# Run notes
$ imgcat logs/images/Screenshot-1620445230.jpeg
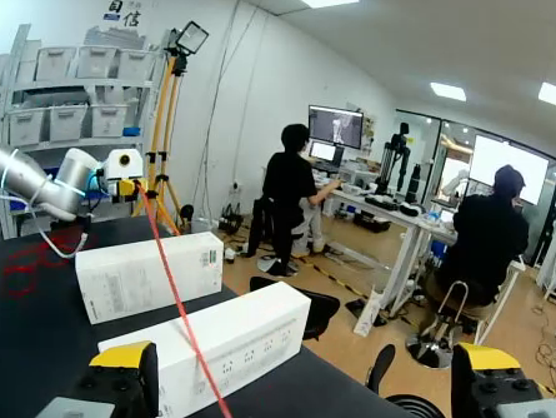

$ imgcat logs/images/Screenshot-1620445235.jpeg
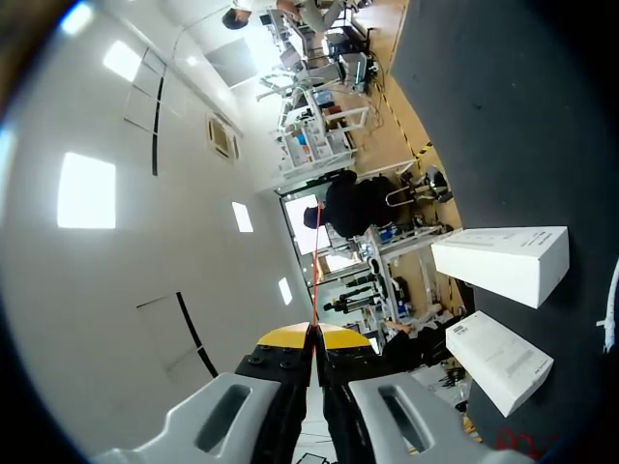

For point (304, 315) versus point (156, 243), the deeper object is point (304, 315).
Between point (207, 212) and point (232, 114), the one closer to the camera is point (207, 212).
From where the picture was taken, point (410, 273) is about 3.25 m away.
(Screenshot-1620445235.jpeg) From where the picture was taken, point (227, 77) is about 4.03 m away.
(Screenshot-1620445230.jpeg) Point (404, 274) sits 1.75 m from the camera.
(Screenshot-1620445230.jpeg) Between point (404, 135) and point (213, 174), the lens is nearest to point (213, 174).
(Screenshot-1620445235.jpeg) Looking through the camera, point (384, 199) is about 1.46 m away.
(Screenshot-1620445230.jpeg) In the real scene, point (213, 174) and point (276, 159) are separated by 1.16 m, point to point.
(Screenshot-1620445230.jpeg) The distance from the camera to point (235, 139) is 2.94 m.
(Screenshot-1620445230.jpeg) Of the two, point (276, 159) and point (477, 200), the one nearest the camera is point (477, 200).
